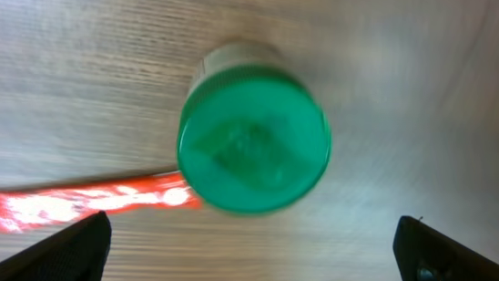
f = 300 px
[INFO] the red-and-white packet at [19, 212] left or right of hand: left
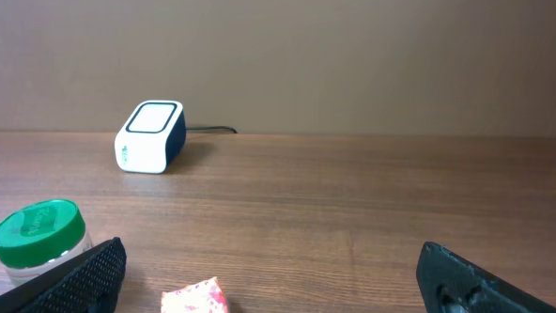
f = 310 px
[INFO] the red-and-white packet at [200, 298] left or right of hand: left
